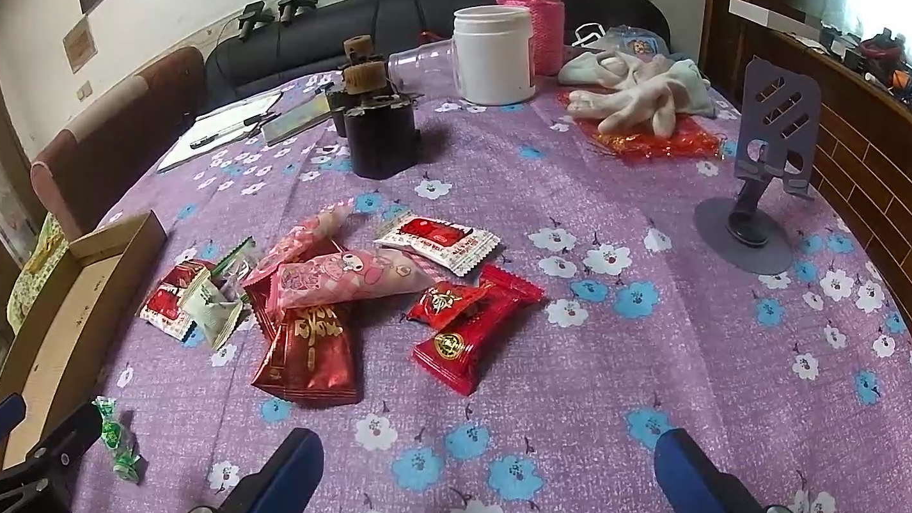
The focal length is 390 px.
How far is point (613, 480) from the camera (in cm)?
14.9
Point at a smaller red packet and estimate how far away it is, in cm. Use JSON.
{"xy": [440, 302], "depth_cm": 18.9}
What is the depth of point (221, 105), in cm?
116.8
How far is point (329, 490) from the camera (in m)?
0.153
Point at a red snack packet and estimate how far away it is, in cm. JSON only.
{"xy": [455, 351], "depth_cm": 17.7}
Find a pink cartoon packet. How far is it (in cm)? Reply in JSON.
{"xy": [355, 274], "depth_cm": 19.4}
